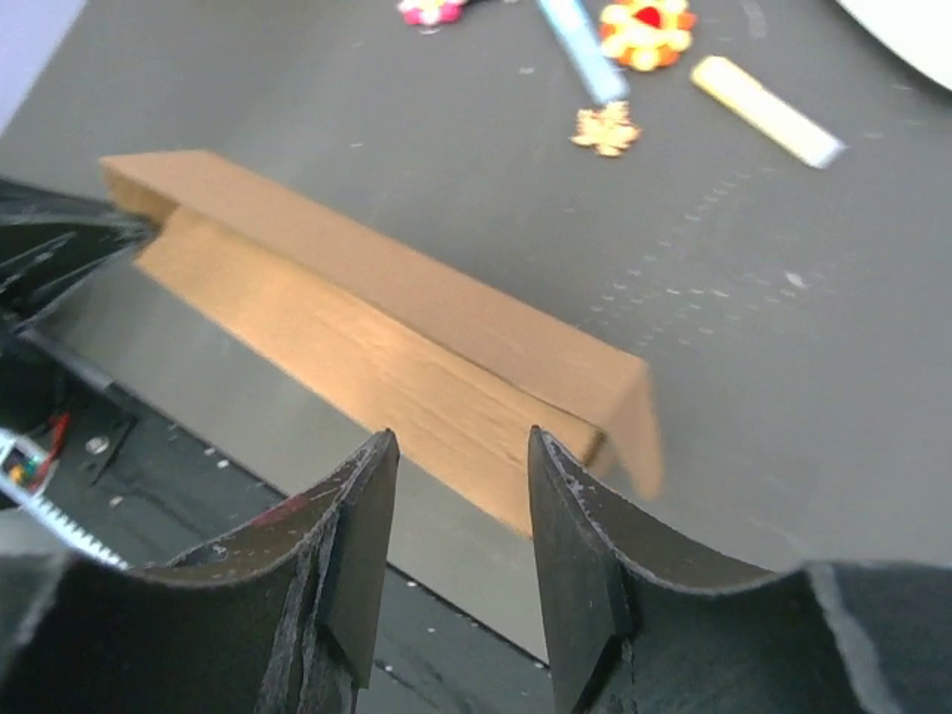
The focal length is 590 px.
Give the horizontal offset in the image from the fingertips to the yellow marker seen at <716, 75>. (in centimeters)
Best guess: 18.5 cm to the right.
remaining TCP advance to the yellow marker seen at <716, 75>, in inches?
It's 14.3 in.
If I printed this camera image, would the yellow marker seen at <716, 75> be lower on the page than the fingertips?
No.
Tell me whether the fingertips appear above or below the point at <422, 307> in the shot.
In the shot, the fingertips are below the point at <422, 307>.
